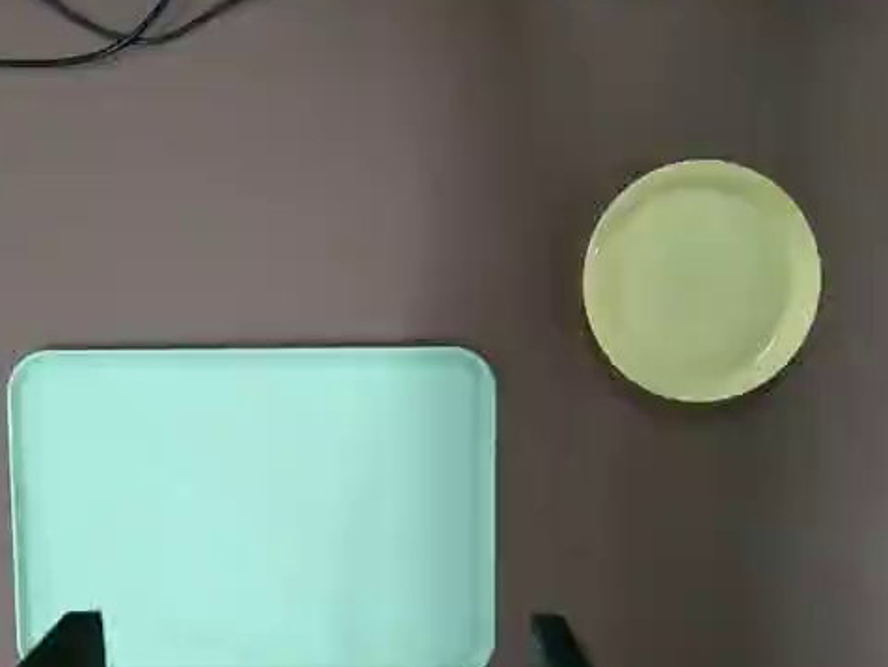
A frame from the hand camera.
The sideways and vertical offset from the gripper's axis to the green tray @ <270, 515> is 0.069 m to the left and 0.102 m down.
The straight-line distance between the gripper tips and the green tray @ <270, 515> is 0.429 m.
